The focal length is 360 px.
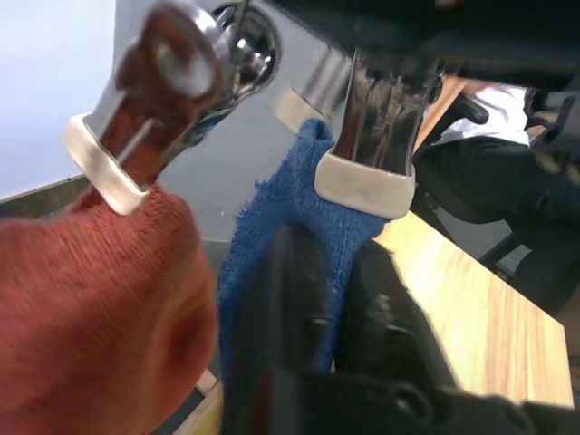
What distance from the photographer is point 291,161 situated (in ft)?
0.283

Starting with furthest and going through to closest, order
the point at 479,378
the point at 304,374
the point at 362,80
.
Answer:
the point at 479,378 > the point at 362,80 > the point at 304,374

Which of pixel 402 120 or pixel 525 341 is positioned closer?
pixel 402 120

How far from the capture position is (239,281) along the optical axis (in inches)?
3.14

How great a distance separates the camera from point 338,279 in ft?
0.227

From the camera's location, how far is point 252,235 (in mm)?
85

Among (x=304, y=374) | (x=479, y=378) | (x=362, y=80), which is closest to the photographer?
(x=304, y=374)

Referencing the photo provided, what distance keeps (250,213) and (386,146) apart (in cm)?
3.6

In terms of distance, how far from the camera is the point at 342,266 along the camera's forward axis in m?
0.070

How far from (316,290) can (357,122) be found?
0.111 feet

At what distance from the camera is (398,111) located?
7.2cm

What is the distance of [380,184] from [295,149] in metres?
0.023

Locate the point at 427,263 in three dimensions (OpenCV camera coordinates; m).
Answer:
(0.181, 0.061, 0.471)

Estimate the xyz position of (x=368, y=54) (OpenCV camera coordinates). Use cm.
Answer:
(1.5, -3.0, 6.7)

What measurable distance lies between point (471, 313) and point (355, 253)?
418 millimetres

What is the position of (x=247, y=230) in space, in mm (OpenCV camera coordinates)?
(-10, 3, 87)

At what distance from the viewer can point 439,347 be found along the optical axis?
6.2cm

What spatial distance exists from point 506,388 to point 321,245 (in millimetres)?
393

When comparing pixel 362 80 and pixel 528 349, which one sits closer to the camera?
pixel 362 80

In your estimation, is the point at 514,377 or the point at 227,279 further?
the point at 514,377

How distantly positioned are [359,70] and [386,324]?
0.163ft

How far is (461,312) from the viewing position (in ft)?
1.376

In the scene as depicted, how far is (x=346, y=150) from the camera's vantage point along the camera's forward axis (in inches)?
2.89
